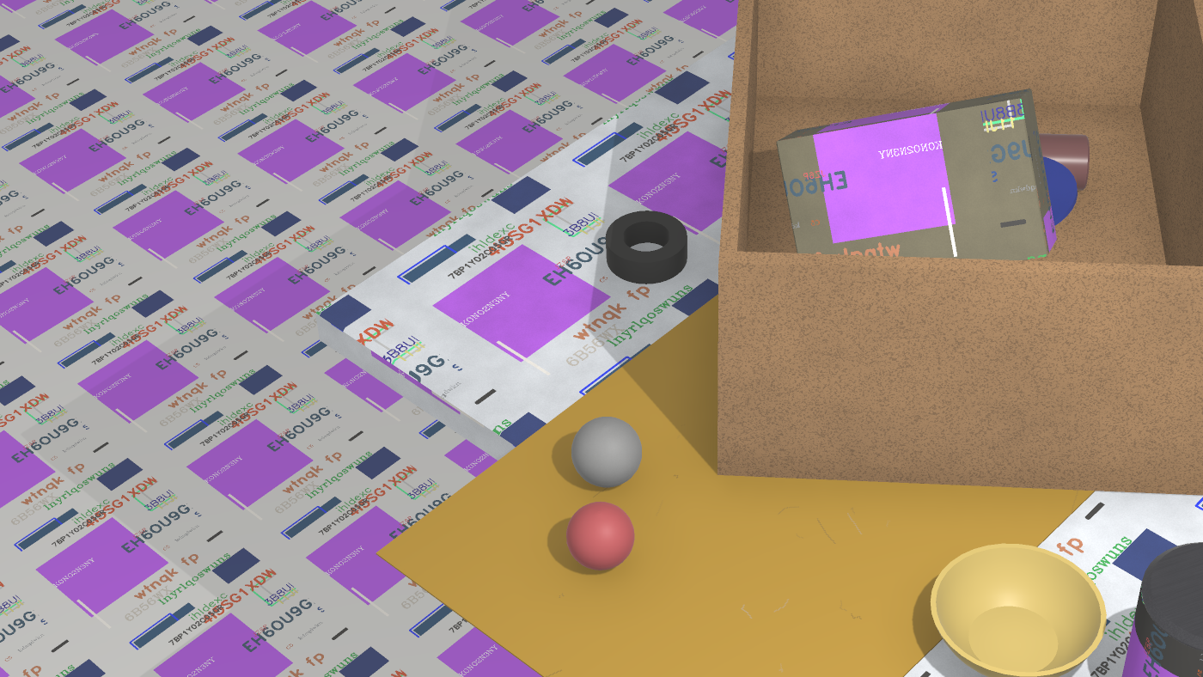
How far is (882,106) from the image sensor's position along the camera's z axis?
1.56 metres

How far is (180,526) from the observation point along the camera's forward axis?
209.4 centimetres

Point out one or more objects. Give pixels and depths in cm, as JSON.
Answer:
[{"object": "ball", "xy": [607, 452], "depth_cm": 125.6}]

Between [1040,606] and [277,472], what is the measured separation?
43.72 inches

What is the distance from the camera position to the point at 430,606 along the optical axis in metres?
2.01

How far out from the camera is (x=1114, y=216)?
1455mm

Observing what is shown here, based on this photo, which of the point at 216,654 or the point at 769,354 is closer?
the point at 769,354

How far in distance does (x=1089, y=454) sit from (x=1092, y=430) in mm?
20

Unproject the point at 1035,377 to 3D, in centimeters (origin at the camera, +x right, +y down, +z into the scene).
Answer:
(24.9, 2.2, 121.2)

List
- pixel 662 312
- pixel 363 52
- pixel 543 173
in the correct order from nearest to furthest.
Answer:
pixel 662 312, pixel 543 173, pixel 363 52

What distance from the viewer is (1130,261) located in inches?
55.90

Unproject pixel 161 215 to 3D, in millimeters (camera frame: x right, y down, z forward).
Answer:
(-513, -144, 2462)

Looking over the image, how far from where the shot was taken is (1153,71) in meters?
1.50

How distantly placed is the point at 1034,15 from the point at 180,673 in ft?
3.25

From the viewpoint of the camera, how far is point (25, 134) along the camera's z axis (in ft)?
8.49

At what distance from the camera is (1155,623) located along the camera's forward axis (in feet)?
3.48

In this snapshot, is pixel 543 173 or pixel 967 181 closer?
pixel 967 181

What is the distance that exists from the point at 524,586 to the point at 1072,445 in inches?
13.11
